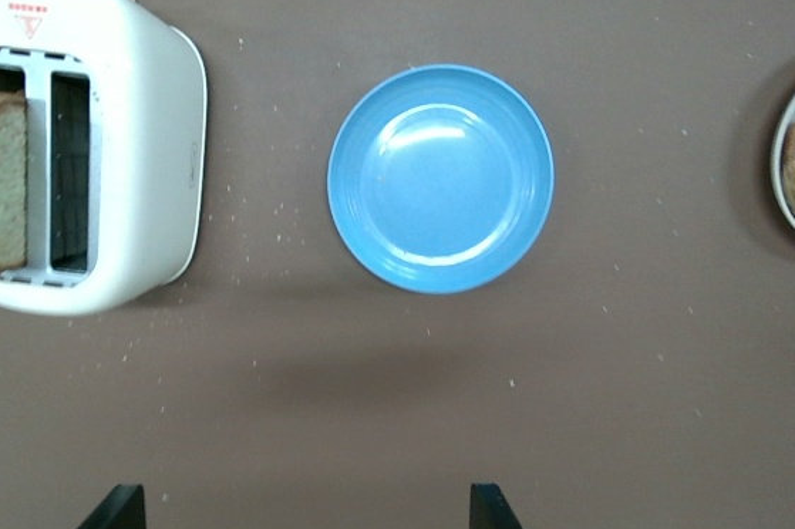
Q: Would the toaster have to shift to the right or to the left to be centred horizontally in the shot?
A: right
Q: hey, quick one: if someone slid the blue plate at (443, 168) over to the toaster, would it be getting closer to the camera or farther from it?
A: closer
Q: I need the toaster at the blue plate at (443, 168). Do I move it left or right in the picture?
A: right
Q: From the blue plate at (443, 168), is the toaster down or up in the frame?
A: up
